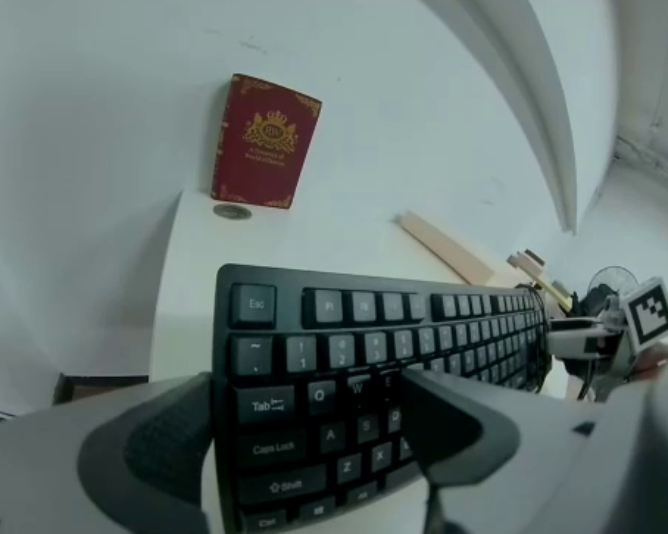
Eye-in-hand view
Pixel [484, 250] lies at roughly twenty-three inches from the camera.
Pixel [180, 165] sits thirteen inches from the camera.
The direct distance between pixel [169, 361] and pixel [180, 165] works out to fourteen inches.
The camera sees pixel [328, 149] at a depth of eighteen inches.
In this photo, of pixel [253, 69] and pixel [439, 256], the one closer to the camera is pixel [253, 69].
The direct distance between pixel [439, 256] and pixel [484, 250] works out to seven inches.
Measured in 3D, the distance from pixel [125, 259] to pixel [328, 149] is twenty inches.
